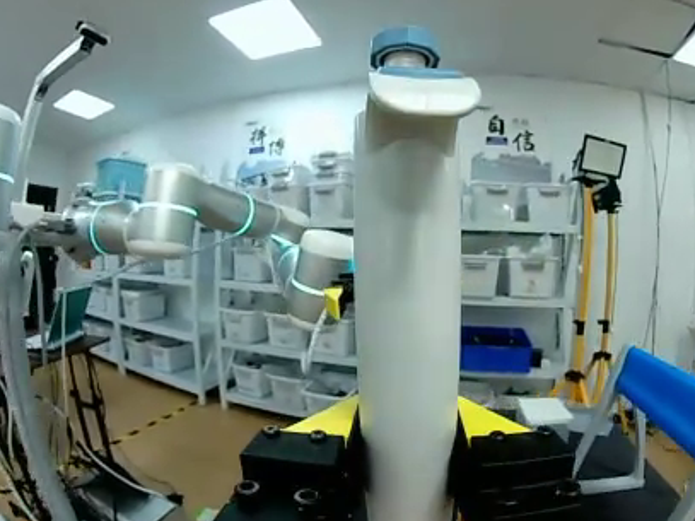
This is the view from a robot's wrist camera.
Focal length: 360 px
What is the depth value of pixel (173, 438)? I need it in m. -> I'd estimate 1.927 meters.
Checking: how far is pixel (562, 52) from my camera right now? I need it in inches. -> The camera is 72.7 inches from pixel (562, 52).
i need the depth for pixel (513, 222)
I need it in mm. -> Roughly 1828 millimeters from the viewpoint.
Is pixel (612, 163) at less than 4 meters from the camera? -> Yes
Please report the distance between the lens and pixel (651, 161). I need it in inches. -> Its depth is about 76.7 inches.
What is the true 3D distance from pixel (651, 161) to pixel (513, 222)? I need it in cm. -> Around 149.0 centimeters, point to point.
